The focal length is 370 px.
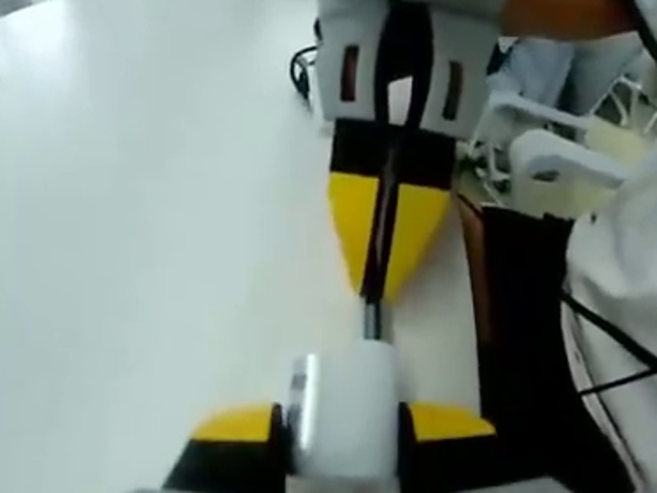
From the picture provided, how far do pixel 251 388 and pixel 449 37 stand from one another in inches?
6.55

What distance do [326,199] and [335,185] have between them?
61 millimetres

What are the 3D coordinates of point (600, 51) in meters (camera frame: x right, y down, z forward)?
(0.611, -0.431, 0.574)

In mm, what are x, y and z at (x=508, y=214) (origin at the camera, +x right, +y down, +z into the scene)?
(222, -37, 416)

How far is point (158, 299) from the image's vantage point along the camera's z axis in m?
0.158

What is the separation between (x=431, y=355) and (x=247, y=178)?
0.456ft

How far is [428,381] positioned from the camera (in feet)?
0.467

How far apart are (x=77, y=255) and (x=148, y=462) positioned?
0.116 meters

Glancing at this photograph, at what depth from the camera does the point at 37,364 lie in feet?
0.422

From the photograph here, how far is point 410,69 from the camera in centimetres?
15.6

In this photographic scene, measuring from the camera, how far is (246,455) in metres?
0.076

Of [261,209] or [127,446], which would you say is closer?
[127,446]

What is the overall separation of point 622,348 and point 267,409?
301mm

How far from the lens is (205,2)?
0.444 metres

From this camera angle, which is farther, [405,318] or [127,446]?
[405,318]

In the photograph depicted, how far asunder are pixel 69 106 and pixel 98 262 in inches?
8.02

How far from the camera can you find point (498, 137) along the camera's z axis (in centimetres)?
76.0

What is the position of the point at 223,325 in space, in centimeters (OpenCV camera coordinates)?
(-4.5, 3.4, 15.3)

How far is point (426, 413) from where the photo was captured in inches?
3.92

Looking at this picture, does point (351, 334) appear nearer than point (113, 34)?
Yes

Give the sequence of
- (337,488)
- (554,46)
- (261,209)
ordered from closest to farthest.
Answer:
1. (337,488)
2. (261,209)
3. (554,46)

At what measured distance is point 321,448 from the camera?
99 millimetres

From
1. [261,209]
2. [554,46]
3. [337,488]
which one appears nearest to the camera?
[337,488]
